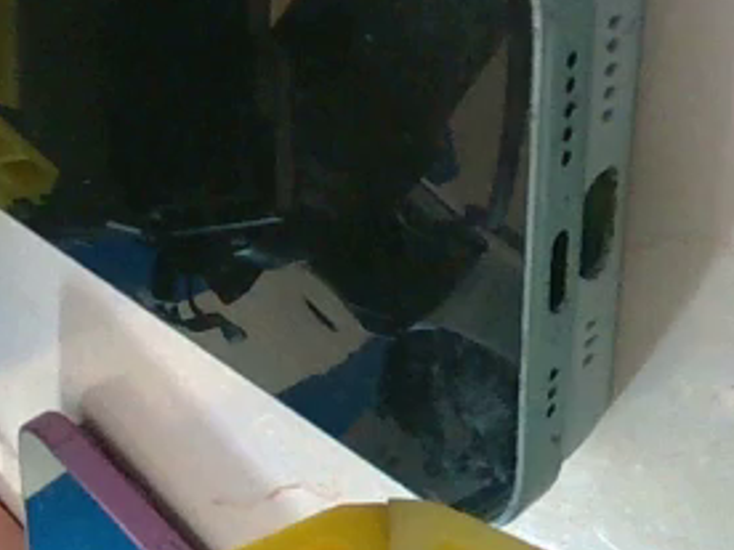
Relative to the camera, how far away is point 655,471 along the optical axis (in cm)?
11.7

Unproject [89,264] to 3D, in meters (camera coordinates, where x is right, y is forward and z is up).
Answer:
(-0.044, 0.167, 0.002)

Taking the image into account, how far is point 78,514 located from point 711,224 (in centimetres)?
16.9

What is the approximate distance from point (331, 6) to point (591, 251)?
1.35 inches

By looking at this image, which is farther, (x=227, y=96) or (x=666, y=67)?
(x=227, y=96)

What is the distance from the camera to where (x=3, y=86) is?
6.37 inches

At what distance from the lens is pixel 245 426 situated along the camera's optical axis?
0.181m

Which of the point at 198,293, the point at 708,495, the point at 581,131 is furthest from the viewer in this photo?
the point at 198,293

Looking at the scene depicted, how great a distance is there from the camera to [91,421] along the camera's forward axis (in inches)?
9.05

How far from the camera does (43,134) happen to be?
158 mm

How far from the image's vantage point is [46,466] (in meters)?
0.228

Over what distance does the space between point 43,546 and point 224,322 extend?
13.8 centimetres

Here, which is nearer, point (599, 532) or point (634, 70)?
point (634, 70)

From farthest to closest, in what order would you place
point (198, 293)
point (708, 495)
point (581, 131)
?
point (198, 293), point (708, 495), point (581, 131)

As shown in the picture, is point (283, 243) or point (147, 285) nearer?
point (283, 243)

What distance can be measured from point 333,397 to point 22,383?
14.7 centimetres

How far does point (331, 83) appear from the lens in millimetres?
104

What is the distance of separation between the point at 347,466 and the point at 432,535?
0.257 feet

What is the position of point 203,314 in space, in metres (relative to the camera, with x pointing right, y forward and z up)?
(-0.023, 0.146, -0.005)

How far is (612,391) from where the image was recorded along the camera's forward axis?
0.383 feet

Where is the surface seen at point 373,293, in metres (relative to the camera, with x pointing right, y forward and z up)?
(0.001, 0.113, -0.002)

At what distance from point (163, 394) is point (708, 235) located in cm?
12.5

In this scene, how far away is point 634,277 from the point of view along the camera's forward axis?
108 mm
